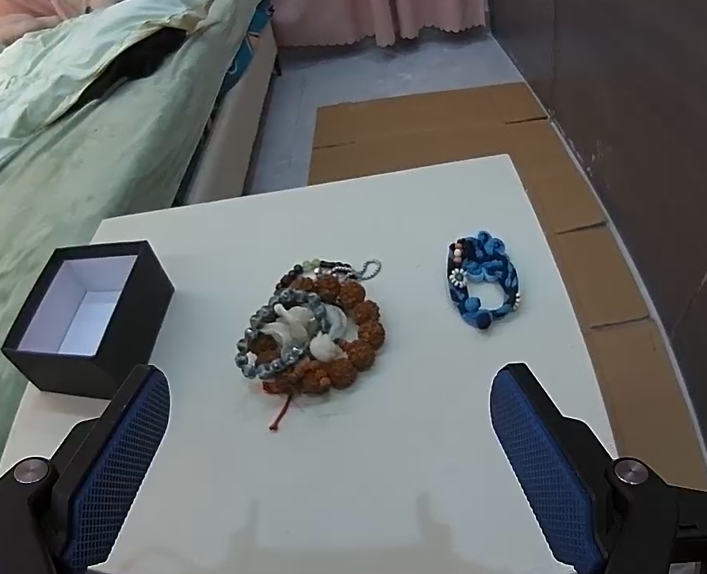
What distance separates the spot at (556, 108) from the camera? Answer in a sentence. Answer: The picture puts the spot at (556, 108) at a depth of 116.2 cm.
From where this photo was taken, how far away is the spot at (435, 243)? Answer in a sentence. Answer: The spot at (435, 243) sits 38.5 cm from the camera.
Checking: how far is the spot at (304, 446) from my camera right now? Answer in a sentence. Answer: The estimated depth of the spot at (304, 446) from the camera is 29.2 cm.
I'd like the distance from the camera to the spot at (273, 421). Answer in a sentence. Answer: The depth of the spot at (273, 421) is 30.7 cm.
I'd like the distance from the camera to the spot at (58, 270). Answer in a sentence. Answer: The range from the camera to the spot at (58, 270) is 37.6 cm.
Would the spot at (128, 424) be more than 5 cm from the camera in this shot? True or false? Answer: true
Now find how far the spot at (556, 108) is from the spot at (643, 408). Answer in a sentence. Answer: Between the spot at (643, 408) and the spot at (556, 108), the distance is 83.0 cm.
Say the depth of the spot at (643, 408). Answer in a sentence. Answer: The camera sees the spot at (643, 408) at a depth of 67.4 cm.
